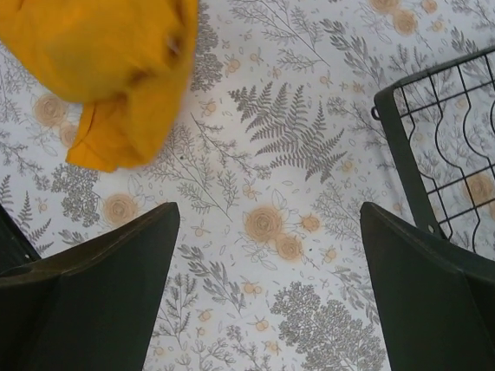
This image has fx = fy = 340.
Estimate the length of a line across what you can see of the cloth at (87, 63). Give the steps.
Actual size ~ 19.3 cm
Edge pixels: (22, 63), (192, 63)
Size in the image = 192 - 22 = 170 px
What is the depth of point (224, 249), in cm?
40.5
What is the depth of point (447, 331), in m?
0.075
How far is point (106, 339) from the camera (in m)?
0.086
